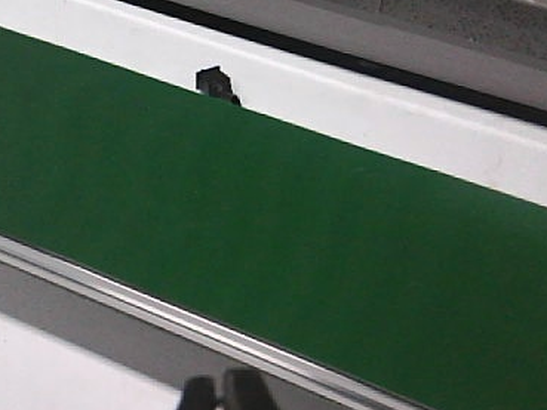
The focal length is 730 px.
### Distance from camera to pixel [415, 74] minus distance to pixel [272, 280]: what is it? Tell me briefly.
Looks like 24 centimetres.

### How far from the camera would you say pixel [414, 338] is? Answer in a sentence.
It's 33 centimetres away.

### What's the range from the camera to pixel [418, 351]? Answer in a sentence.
I'd estimate 32 centimetres.

